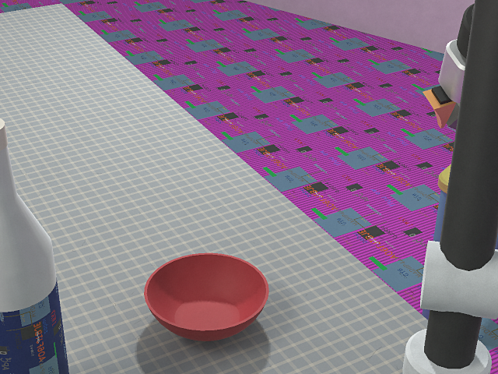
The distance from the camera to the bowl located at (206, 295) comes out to 93.8 centimetres.
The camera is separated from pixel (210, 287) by 94.2 centimetres.
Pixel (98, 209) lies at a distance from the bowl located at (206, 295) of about 23.7 centimetres.
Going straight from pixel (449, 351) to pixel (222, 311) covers 25.3 centimetres.
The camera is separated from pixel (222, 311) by 91.6 centimetres.
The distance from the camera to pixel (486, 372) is 80.0 centimetres.
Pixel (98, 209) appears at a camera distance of 109.7 centimetres.
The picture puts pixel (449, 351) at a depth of 78.9 centimetres.
